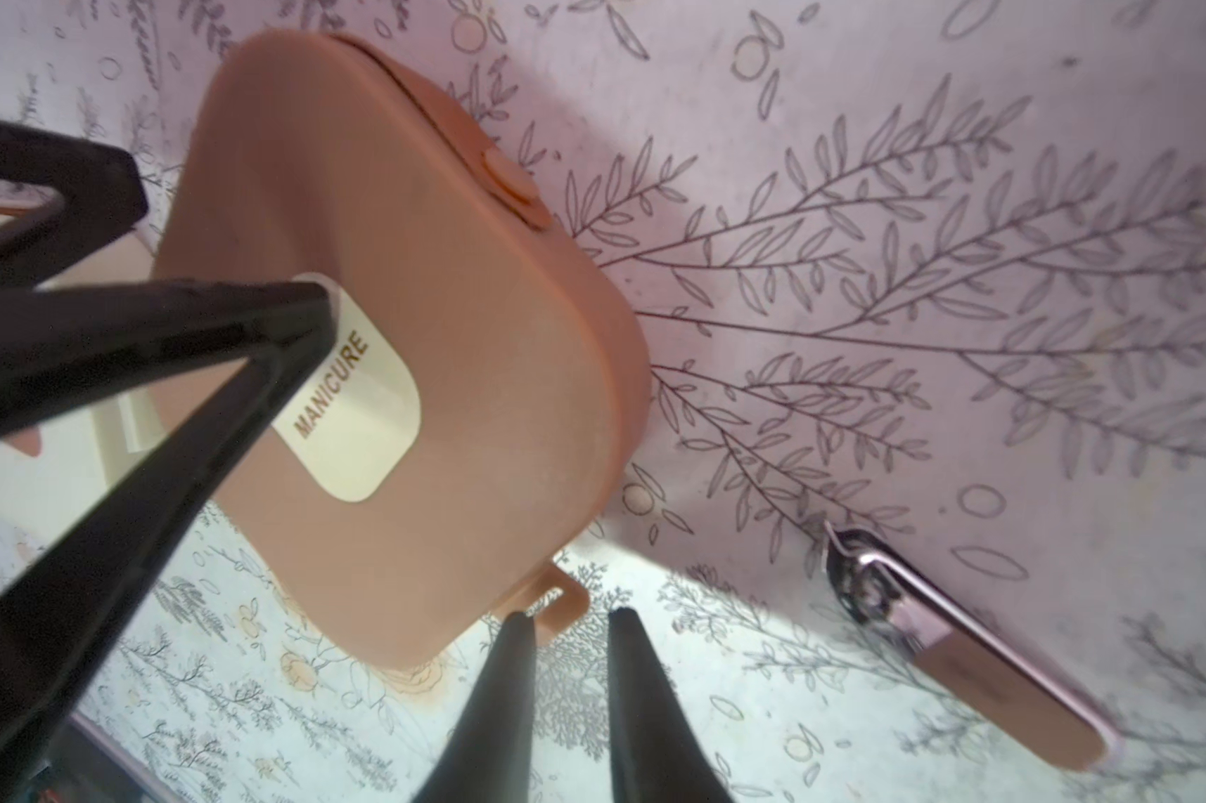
Does a 1 inch opening suffice to grasp the lone metal nail clipper at pixel column 926, row 618 across its width? Return a boolean.

True

Depth to the cream MANICURE badge at pixel column 353, row 411, please. Roughly is fine. Spell it out.

Four inches.

